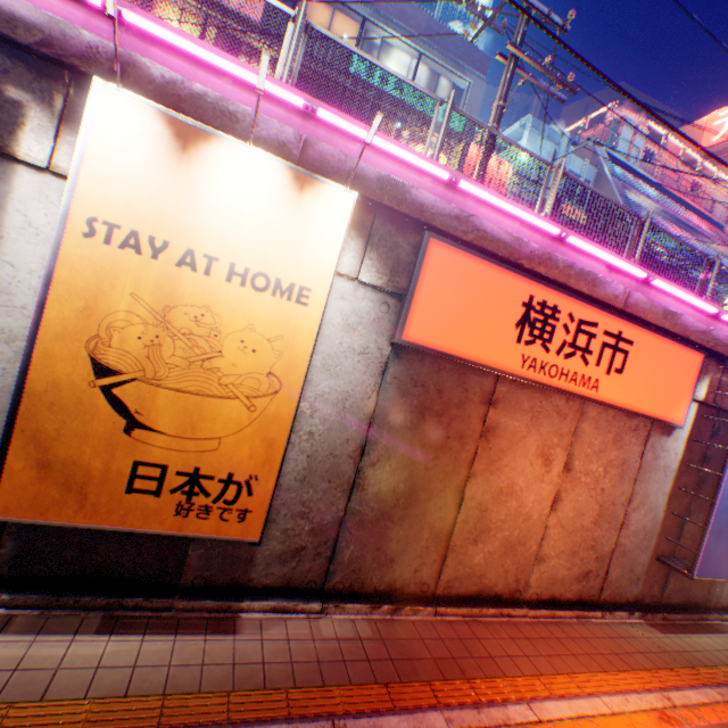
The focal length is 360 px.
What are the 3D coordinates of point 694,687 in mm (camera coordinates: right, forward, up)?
(5543, 6105, -5428)

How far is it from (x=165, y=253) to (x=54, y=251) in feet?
3.16

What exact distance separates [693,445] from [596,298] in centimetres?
461

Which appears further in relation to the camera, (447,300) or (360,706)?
(447,300)

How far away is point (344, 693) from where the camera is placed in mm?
4230

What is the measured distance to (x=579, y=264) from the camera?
679 centimetres

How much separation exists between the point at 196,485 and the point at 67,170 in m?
3.72

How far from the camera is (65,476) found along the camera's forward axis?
146 inches

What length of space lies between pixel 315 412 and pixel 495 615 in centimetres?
506

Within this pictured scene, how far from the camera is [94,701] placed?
3.46m

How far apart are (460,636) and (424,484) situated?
2427mm

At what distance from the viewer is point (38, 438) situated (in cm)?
361

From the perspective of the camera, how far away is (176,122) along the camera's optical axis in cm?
367

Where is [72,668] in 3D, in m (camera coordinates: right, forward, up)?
(-2.97, 3.70, -3.09)

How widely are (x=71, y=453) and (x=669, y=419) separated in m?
9.90

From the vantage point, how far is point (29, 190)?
12.8 feet

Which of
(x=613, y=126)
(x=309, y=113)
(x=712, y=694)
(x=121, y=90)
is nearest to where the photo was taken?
(x=121, y=90)

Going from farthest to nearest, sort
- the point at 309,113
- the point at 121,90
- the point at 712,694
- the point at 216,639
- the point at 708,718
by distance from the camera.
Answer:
the point at 712,694, the point at 708,718, the point at 309,113, the point at 216,639, the point at 121,90

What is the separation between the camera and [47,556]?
4.33 meters

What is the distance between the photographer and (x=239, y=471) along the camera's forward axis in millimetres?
4270

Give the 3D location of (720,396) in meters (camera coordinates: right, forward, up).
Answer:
(7.85, 8.01, -0.71)

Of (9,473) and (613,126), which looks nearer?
(9,473)

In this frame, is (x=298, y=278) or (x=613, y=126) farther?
(x=613, y=126)
